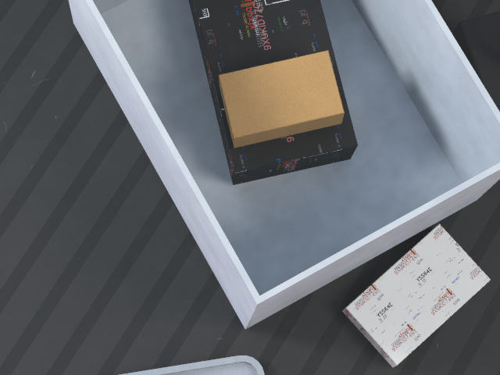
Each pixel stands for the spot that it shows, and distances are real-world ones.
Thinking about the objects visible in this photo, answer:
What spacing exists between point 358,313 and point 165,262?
22.0 centimetres

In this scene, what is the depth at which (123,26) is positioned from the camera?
154.8 cm

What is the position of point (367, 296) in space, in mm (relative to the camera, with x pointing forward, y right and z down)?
(1470, 127, 118)

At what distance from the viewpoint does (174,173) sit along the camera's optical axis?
1.361m

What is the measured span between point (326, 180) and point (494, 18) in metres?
0.260

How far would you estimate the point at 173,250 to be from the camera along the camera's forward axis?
1501mm

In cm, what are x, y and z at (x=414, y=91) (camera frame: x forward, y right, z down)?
(152.3, 18.4, -10.7)

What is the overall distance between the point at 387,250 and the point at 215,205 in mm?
198

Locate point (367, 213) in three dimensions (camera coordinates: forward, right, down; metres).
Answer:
(1.518, 0.131, 0.029)

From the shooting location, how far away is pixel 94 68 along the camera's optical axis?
154.0 cm

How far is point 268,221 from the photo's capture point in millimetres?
1510

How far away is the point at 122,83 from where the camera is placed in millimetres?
1396

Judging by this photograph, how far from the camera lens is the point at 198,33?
1.521 meters

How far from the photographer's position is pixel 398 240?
1466 mm

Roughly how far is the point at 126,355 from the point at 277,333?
166 millimetres

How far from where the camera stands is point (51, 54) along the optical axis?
154.0 cm

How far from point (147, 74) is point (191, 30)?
73 millimetres

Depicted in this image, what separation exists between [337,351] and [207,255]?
0.178 m
